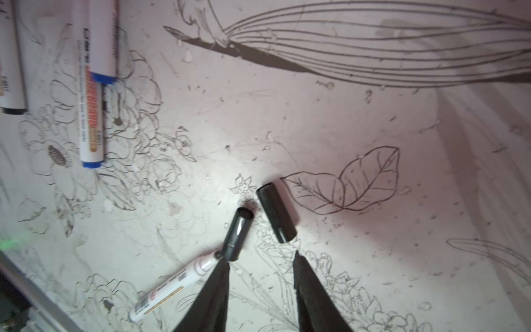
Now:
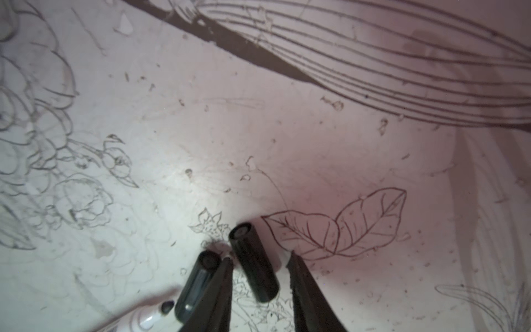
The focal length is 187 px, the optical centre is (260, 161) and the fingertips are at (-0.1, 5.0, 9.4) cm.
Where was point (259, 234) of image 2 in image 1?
[279, 193]
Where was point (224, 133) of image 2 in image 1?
[250, 116]
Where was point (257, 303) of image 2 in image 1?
[282, 253]
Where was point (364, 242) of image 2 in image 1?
[367, 197]
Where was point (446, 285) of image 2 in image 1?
[458, 239]
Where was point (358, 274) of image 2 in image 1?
[366, 227]
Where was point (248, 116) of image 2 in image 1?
[265, 102]
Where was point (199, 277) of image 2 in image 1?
[238, 223]
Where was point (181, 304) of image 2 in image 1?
[225, 245]
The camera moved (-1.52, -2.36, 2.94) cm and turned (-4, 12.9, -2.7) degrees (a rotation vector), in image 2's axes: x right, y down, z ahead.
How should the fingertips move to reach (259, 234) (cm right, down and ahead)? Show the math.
Same point in image 1: (279, 193)
Lens distortion: small
Corrected for the turn = (279, 193) rotated by (4, -12.9, 2.7) degrees = (236, 180)
Disparity in y = 180 - 234 = -54 px
Pixels from centre = 180 - 161 = 19 px
Depth = (focal length · move down - pixels from centre · move ahead) / disparity = (187 · (-2.36) - 19 · 2.94) / (-54) = (-441.32 - 55.86) / (-54) = -497.18 / (-54) = 9.2 cm
Right of the camera ≈ -0.1 cm
Down from the camera ≈ 3.4 cm
Offset = (right, down, depth) - fingertips = (-0.1, 3.4, 9.2) - (-0.1, 5.0, 9.4) = (0.0, -1.6, -0.2) cm
If I closed now, would that point be between the fingertips? maybe
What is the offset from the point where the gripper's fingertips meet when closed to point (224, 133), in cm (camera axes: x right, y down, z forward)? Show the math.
Same point in image 1: (250, 116)
Lens distortion: small, but non-square pixels can throw off triangulation
Depth by eye ≈ 8.2 cm
Right of the camera = (x - centre x) · depth / focal length = (224 - 260) · 8.2 / 187 = -1.6 cm
Down from the camera = (y - centre y) · depth / focal length = (133 - 161) · 8.2 / 187 = -1.2 cm
Offset = (right, down, depth) - fingertips = (-1.6, -1.2, 8.2) - (-0.1, 5.0, 9.4) = (-1.5, -6.2, -1.2) cm
If I closed now, would that point be between the fingertips? no
